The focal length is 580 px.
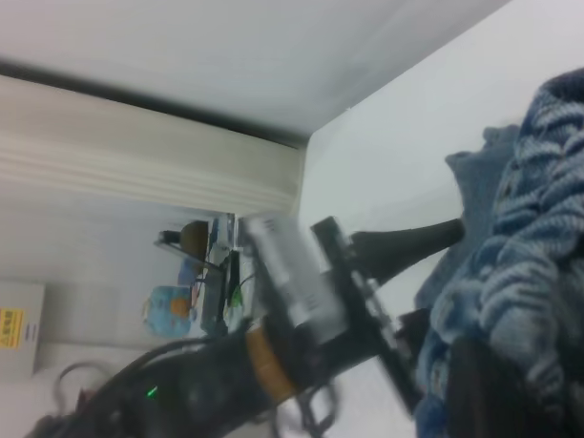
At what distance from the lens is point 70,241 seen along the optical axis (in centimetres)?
296.2

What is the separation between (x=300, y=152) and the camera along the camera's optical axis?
1087 millimetres

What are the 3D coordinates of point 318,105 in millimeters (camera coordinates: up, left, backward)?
(185, -43, -948)

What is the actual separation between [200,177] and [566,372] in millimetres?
921

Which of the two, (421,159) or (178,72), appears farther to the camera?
(178,72)

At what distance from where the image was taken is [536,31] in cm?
45.7

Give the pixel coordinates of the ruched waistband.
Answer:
(541, 264)

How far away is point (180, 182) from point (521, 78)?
656 millimetres

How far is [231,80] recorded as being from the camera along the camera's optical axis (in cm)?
89.1

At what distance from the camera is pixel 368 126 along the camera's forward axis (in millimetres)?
750

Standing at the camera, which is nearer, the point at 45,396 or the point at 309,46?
the point at 309,46

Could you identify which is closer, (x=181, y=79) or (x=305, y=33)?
(x=305, y=33)

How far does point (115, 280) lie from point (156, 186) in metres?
2.164

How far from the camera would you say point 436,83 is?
0.598 metres

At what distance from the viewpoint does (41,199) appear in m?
2.893

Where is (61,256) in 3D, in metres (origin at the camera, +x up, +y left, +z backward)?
(-0.190, 1.174, -2.959)

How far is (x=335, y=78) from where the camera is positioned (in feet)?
2.765

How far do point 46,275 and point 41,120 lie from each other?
2253mm
